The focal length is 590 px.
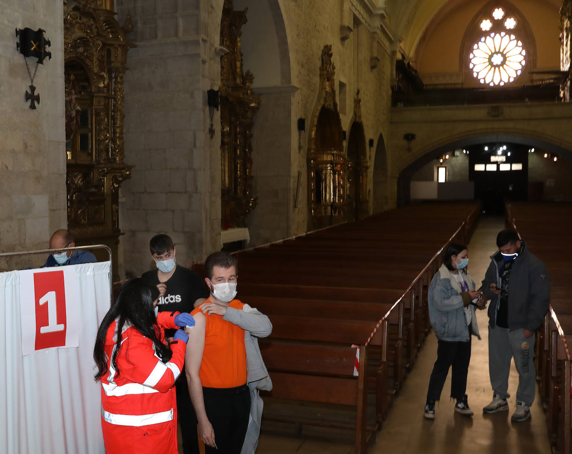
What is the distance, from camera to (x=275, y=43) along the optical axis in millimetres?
12352

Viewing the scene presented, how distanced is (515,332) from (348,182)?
554 inches

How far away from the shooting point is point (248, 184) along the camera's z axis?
41.0 ft

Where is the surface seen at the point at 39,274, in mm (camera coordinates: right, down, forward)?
(-1230, 237, 2959)

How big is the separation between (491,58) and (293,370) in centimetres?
3088

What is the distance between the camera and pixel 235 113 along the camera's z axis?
11.9 metres

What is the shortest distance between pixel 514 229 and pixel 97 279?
1174 cm

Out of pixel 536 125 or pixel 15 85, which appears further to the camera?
pixel 536 125

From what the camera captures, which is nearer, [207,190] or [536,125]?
[207,190]

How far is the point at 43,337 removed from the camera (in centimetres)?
296

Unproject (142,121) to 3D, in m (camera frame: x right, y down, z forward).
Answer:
(-2.18, -1.60, 8.98)

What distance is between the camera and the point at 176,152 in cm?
884

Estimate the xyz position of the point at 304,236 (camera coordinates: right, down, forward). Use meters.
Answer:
(0.35, 0.18, 11.27)

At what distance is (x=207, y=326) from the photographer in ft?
8.92

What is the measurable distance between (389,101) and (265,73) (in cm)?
1223

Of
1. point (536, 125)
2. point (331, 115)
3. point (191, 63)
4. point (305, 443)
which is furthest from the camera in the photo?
point (536, 125)

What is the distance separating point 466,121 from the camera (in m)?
22.9

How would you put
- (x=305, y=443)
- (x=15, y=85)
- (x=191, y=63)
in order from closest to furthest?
(x=305, y=443) → (x=15, y=85) → (x=191, y=63)

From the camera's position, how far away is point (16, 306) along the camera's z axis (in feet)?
9.44

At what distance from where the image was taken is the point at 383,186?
78.0 ft

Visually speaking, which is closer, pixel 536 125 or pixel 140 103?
pixel 140 103

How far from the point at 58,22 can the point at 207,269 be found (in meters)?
4.16

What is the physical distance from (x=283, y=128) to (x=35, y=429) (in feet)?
33.6
